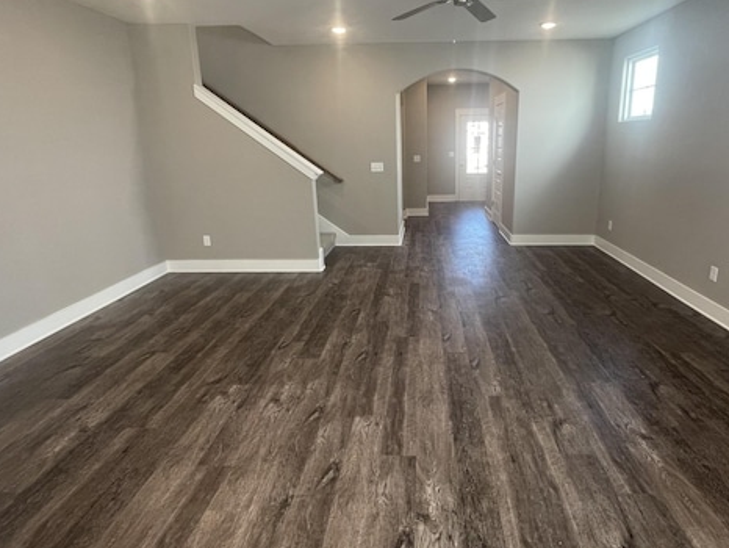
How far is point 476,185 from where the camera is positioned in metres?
9.51

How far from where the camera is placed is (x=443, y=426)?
2263 millimetres

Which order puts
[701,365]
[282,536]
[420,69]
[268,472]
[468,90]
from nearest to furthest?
[282,536], [268,472], [701,365], [420,69], [468,90]

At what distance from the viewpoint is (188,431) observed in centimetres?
243

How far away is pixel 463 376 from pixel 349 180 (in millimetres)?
3685

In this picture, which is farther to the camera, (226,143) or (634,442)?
(226,143)

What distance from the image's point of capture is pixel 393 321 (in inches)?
139

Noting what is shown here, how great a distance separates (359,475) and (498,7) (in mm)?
3872

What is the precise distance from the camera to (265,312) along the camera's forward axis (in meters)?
3.90

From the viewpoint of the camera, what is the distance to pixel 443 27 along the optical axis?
4.15 m

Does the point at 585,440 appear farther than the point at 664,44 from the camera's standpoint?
No

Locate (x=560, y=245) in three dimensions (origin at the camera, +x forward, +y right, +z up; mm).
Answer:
(5492, 2822, 418)

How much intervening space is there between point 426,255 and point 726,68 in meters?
3.57

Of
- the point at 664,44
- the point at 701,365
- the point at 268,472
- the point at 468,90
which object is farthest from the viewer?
the point at 468,90

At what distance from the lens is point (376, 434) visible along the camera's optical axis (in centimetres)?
226

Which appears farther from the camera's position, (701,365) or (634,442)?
(701,365)

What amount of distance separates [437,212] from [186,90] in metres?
5.28

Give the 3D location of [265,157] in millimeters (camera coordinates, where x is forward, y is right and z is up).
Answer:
(4583, -1059, 1308)

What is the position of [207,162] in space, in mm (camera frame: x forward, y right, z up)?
(4673, -1693, 1261)

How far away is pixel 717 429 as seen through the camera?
202 centimetres

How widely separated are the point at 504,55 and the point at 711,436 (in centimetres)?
464

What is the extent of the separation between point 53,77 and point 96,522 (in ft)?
11.2

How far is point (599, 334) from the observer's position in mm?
3040
